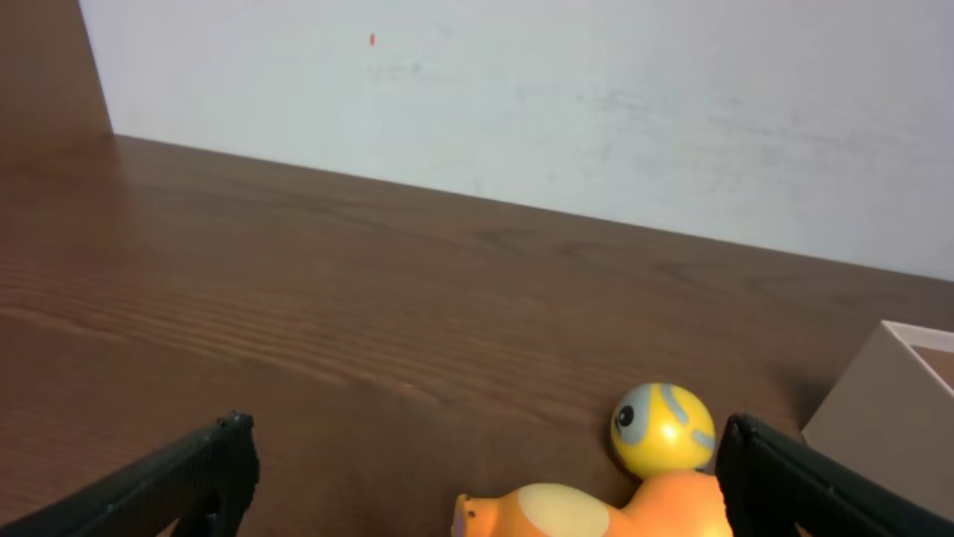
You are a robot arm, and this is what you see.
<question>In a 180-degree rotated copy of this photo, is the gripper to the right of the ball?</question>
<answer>yes</answer>
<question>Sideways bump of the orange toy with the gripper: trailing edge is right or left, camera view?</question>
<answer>left</answer>
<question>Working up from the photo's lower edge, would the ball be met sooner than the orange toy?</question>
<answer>no</answer>
